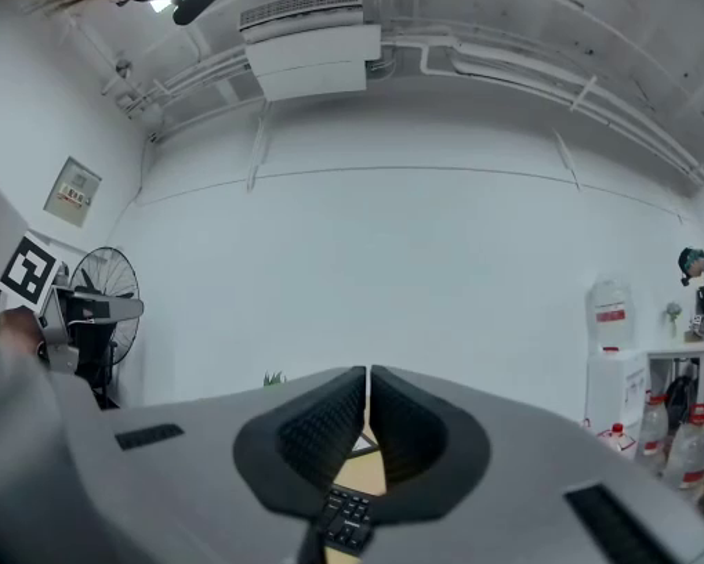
Depth of the point at <272, 364> from the viewer, in inches? Number only.

42.9

Estimate depth: the point at <309, 304>. Use inches. Number only.

44.3

Which is more close to camera, the point at <188, 181> or the point at <481, 187>?

point at <481, 187>

The point at <188, 181> is how far from the point at <409, 293>, in inches? Number only.

81.5

Looking at this photo, what's the depth of the point at <249, 261>, in inches? Number only.

48.7

how far apart the point at <272, 364> and the point at <481, 187>
Use inches. Number only.

64.8

the depth at the point at <409, 293>, in inches? Number only.

41.7

